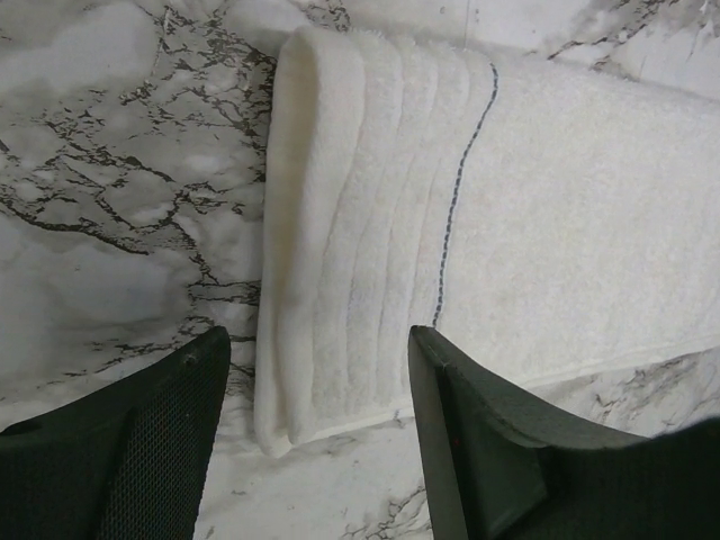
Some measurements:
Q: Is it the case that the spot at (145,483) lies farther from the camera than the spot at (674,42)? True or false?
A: False
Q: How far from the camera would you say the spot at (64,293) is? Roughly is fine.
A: 5 inches
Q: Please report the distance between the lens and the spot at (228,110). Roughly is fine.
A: 6 inches
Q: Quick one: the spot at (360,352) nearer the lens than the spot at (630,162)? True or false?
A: True
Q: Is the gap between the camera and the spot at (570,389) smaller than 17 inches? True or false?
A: True
